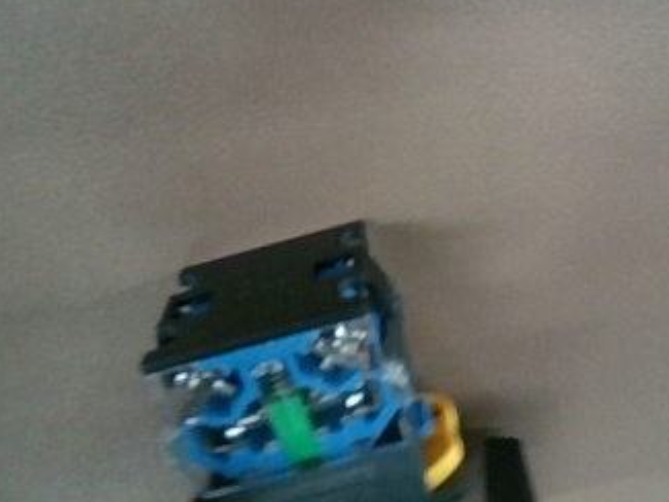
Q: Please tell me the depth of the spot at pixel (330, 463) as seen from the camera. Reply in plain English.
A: 0.113 m or so.
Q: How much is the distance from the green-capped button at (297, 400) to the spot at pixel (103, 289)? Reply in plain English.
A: Looks like 0.047 m.
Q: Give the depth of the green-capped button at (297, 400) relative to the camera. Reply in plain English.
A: That's 0.110 m.
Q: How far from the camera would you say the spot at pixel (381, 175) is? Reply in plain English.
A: Approximately 0.130 m.
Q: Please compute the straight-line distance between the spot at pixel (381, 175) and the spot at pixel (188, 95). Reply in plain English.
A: 0.033 m
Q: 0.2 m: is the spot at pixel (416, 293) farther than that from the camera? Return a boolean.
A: False
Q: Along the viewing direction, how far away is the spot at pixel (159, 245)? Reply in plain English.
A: The depth is 0.136 m.
